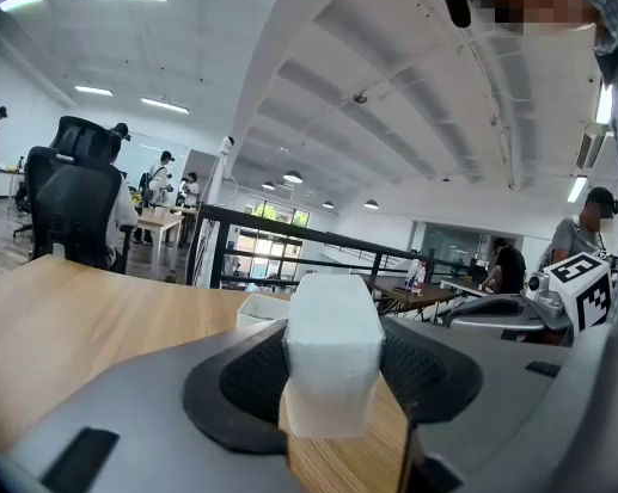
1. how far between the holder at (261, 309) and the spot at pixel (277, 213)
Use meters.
6.4 m
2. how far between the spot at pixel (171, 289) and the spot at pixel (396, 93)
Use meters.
3.8 m
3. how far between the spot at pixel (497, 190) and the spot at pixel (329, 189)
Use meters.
5.6 m
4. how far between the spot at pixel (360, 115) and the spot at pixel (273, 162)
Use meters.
4.1 m
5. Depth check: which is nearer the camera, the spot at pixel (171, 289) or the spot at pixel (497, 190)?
The spot at pixel (171, 289)
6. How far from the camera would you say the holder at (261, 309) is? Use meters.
0.5 m
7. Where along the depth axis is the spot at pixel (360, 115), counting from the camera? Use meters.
3.2 m
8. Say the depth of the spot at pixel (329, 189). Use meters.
6.6 m
